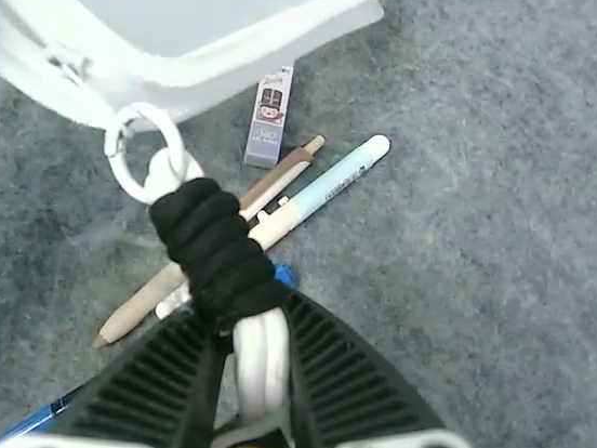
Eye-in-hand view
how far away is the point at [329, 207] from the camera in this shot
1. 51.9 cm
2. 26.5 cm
2
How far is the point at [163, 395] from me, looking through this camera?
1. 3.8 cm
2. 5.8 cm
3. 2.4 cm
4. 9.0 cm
4
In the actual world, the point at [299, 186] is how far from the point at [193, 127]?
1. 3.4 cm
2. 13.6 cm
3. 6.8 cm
3
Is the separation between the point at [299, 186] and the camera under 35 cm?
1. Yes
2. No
1
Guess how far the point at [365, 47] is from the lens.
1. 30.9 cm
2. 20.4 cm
1
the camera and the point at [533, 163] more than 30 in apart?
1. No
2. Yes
1
